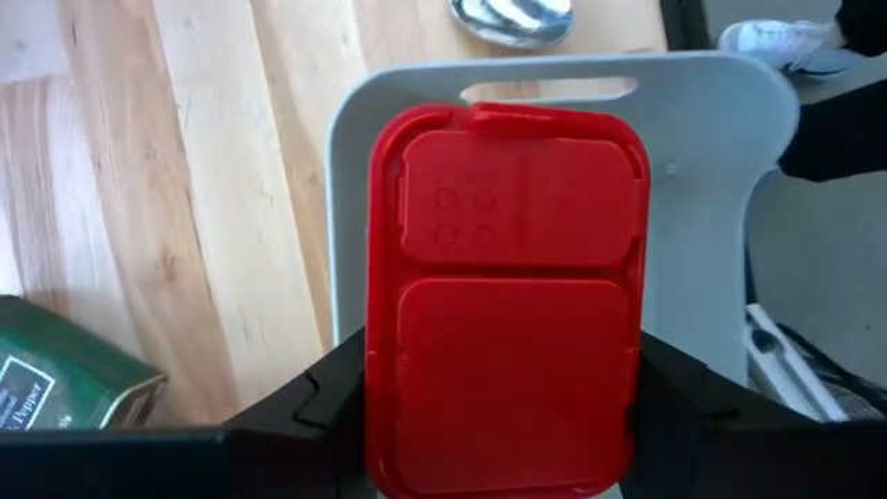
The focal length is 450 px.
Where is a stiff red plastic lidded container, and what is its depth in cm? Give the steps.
Pixel: (506, 297)
Endpoints: (368, 300), (641, 304)
Size in pixels = √((641 - 368)² + (304 - 300)²) = 273 px
Physical size ≈ 4.5 cm
Distance from the camera = focal length × physical size / size in pixels = 450 × 4.5 / 273 = 7.4 cm
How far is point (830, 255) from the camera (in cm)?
100.8
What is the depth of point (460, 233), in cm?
7.0
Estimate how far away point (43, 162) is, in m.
0.21
